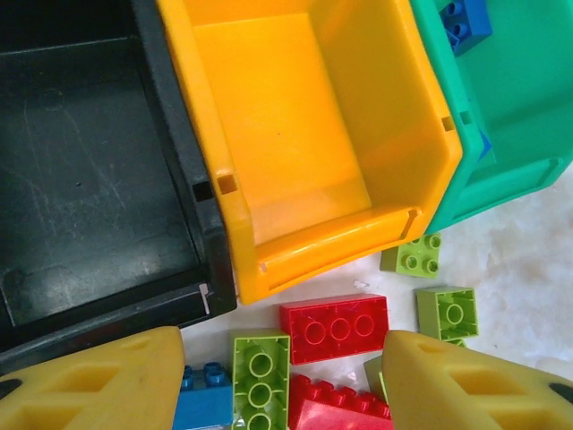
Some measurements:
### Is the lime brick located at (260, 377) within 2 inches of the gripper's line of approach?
No.

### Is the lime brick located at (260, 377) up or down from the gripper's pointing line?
down

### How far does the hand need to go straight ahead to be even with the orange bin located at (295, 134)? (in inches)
6

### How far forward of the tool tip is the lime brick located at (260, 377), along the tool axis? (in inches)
3

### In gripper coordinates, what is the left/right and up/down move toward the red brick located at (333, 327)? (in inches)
right by 1 and down by 3

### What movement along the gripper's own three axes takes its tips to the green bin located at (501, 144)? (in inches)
right by 7, up by 0 and forward by 8

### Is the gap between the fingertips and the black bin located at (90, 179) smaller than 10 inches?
Yes.

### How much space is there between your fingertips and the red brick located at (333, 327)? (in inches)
5

